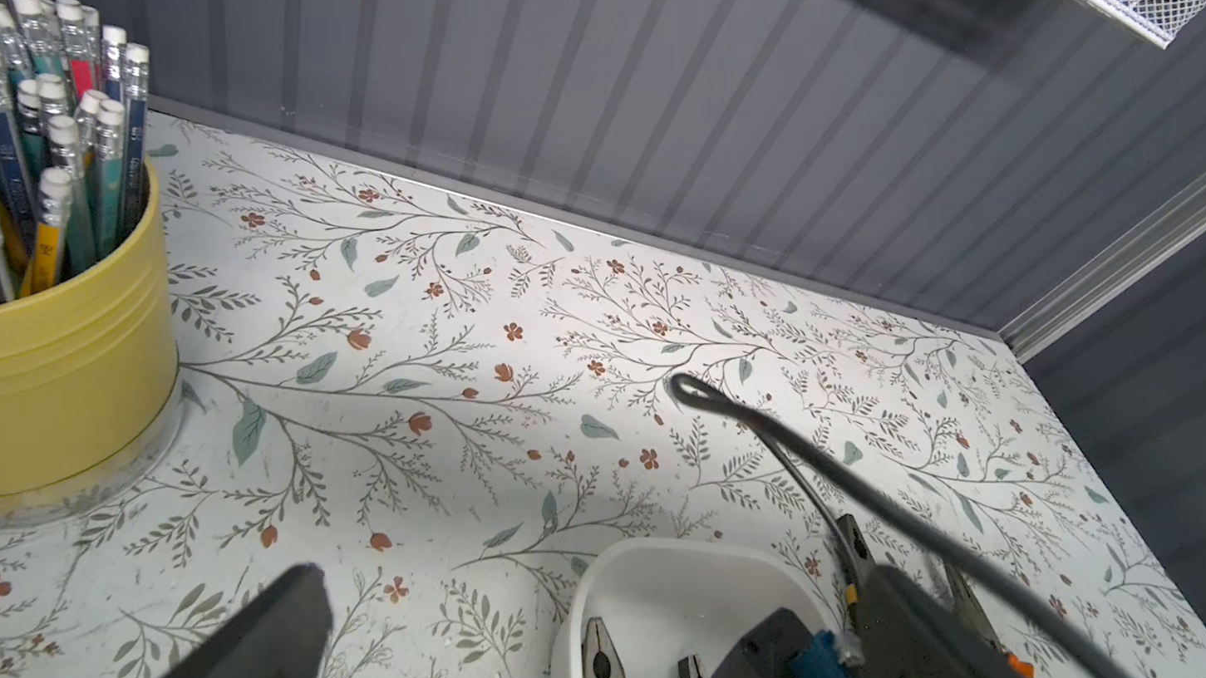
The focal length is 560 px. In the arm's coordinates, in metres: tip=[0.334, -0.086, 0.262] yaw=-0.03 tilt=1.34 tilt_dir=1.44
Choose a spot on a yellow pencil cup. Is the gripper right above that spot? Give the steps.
Yellow pencil cup: at (12, 410)
Going straight down, the gripper lands: below the image
Offset right in the image ≈ -0.167 m
Offset up in the image ≈ 0.085 m
Image right, in the arm's axes = (cos(yaw), sin(yaw)) = (cos(-0.03), sin(-0.03)) = (1.000, -0.030)
Image up, in the arm's axes = (-sin(yaw), cos(yaw)) = (0.030, 1.000)
Move = offset right × image right + offset up × image up = -0.167 × (1.000, -0.030) + 0.085 × (0.030, 1.000) = (-0.164, 0.090) m
Goal = tip + move = (0.334, -0.086) + (-0.164, 0.090) = (0.170, 0.004) m
Length of the move = √((-0.164)² + 0.090²) = 0.187 m
Lined up (within 0.02 m)? 0.187 ≥ 0.02, so no
